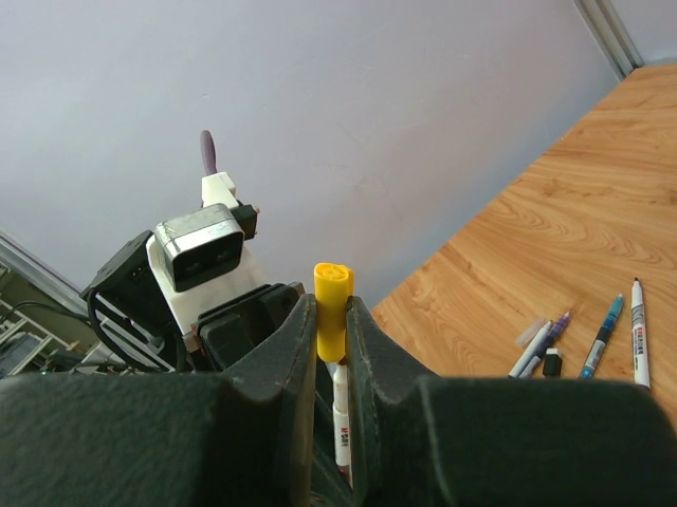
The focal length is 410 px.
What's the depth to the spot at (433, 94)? about 729 millimeters
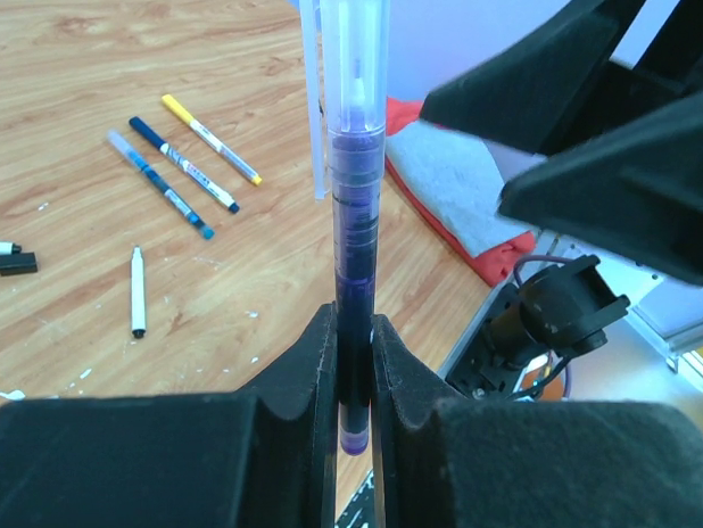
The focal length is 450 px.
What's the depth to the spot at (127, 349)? about 341 millimeters
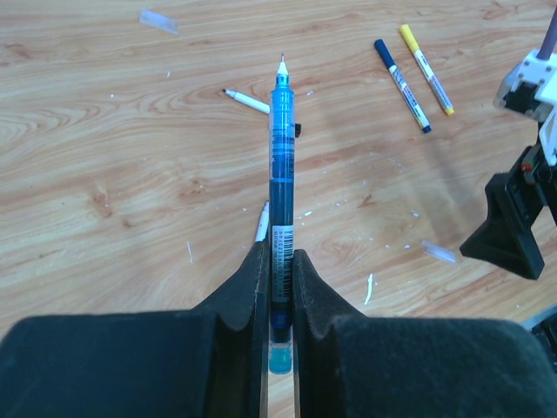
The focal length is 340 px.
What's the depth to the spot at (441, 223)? about 417 millimeters
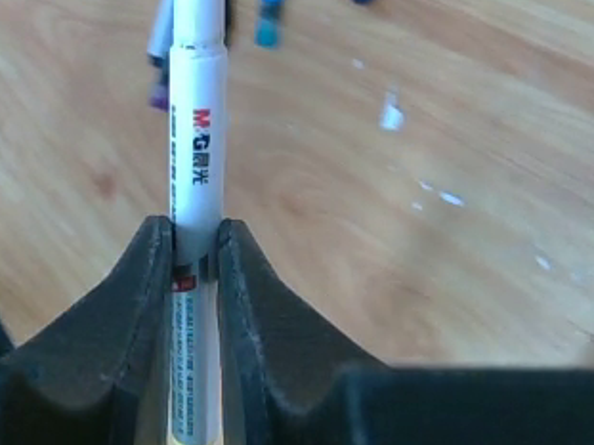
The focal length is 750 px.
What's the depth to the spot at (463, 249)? about 267 millimeters
